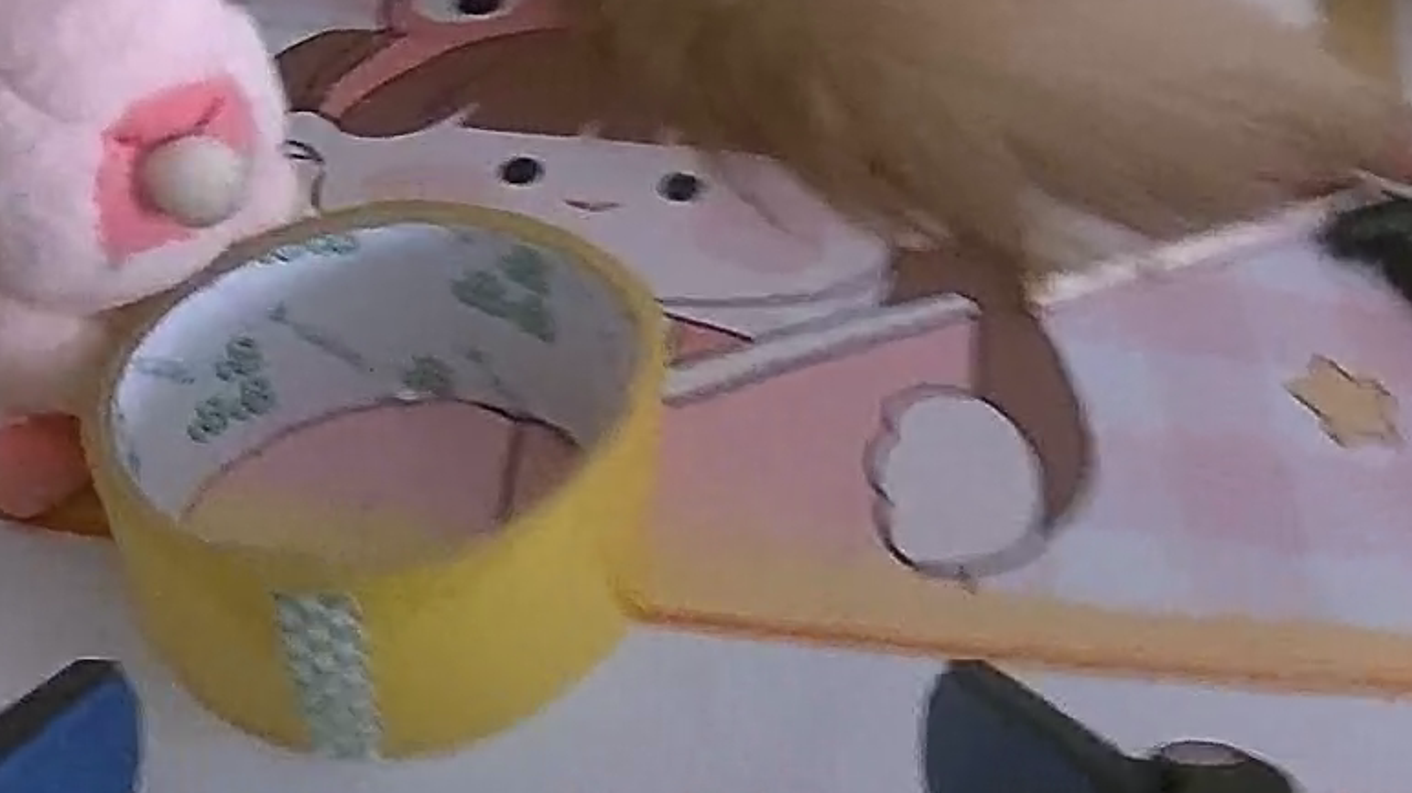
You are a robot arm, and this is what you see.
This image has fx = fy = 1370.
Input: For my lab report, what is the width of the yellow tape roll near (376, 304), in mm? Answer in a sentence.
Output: To fit around the yellow tape roll near (376, 304), the fingers should spread 81 mm.
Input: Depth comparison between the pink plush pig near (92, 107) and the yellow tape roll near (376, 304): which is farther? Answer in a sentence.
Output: Of the pink plush pig near (92, 107) and the yellow tape roll near (376, 304), the one farther from the camera is the yellow tape roll.
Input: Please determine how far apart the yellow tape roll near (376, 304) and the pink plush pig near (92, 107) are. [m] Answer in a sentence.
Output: Taking depth into account, the yellow tape roll near (376, 304) and the pink plush pig near (92, 107) are 0.07 m apart.
